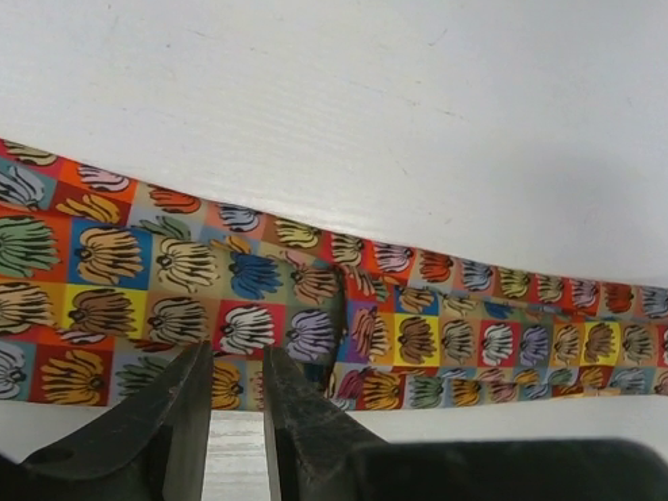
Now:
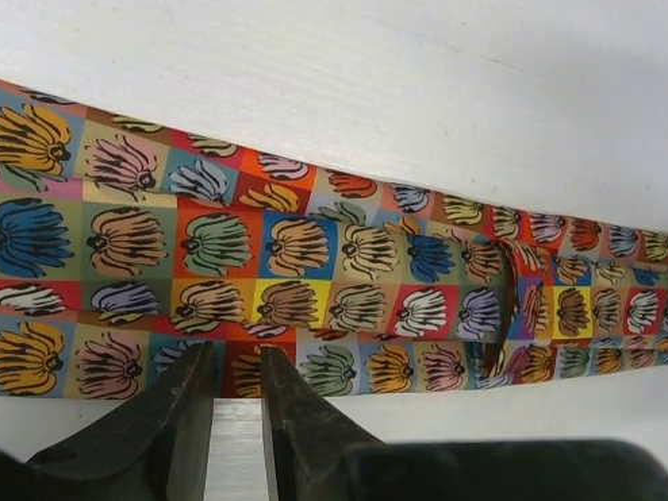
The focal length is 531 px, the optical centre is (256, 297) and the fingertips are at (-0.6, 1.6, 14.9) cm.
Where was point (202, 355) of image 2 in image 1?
[198, 356]
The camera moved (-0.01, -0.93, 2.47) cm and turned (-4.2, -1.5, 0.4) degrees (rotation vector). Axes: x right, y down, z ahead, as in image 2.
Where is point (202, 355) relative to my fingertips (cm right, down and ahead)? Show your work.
In image 1: (198, 356)
Lens distortion: small
Without the rotation = (198, 356) rotated by (4.2, 1.5, -0.4) degrees = (213, 317)
Parallax in y = 317 - 355 = -38 px
Pixels from centre = 317 - 297 = 20 px
Depth = (focal length · move down - pixels from centre · move ahead) / parallax = (531 · (-0.93) - 20 · 2.47) / (-38) = (-493.83 - 49.4) / (-38) = -543.23 / (-38) = 14.3 cm
Right of the camera = (x - centre x) · depth / focal length = (202 - 256) · 14.3 / 531 = -1.5 cm
Down from the camera = (y - centre y) · depth / focal length = (355 - 297) · 14.3 / 531 = 1.6 cm
Offset = (right, down, depth) - fingertips = (-1.5, 1.6, 14.3) - (-0.6, 1.6, 14.9) = (-0.9, 0.0, -0.6) cm
Would closing now pinch that exact spot? yes
